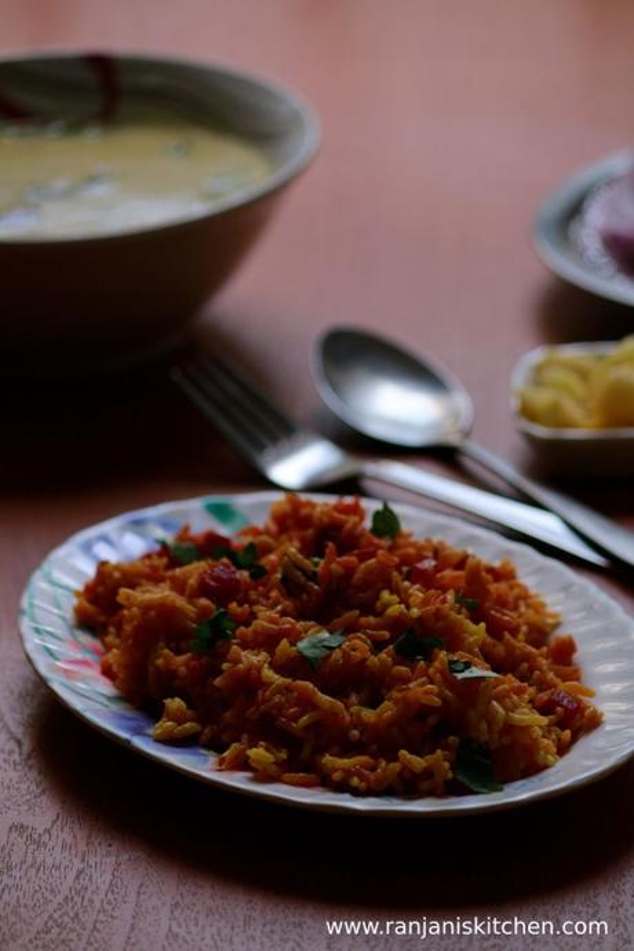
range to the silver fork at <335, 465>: 80.4 cm
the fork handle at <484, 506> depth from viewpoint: 77.1 cm
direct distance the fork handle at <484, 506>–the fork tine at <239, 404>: 10.9 cm
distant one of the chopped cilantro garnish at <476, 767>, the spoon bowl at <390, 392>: the spoon bowl
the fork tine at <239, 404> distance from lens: 83.1 cm
